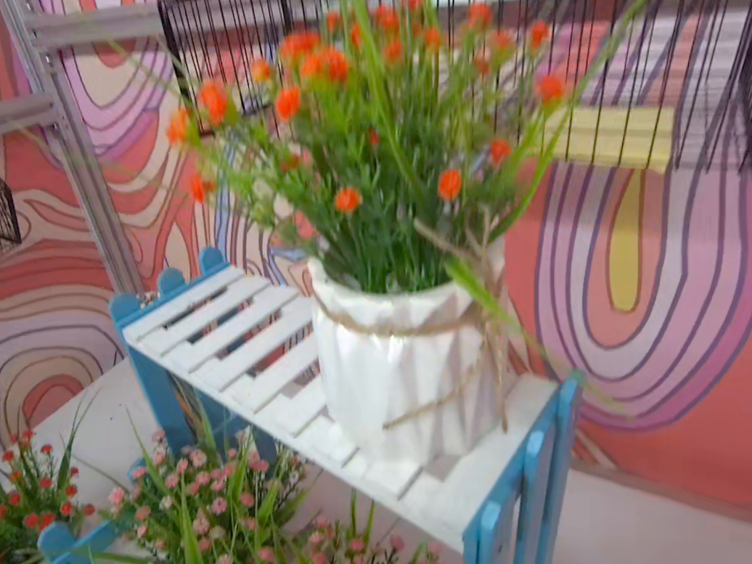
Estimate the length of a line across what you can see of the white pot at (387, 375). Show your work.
Actual span ≈ 7.3 cm
Edge pixels: (320, 365), (485, 352)
Apparent span = √((485 - 320)² + (365 - 352)²) = 166 px
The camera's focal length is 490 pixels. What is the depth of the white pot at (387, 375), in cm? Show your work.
Distance from the camera = focal length · actual span / apparent span = 490 · 7.3 / 166 = 21.5 cm
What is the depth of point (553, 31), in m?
0.39
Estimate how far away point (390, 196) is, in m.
0.17
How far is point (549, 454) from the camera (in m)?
0.22
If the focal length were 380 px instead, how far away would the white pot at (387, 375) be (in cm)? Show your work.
Distance from the camera = focal length · actual span / apparent span = 380 · 7.3 / 166 = 16.7 cm
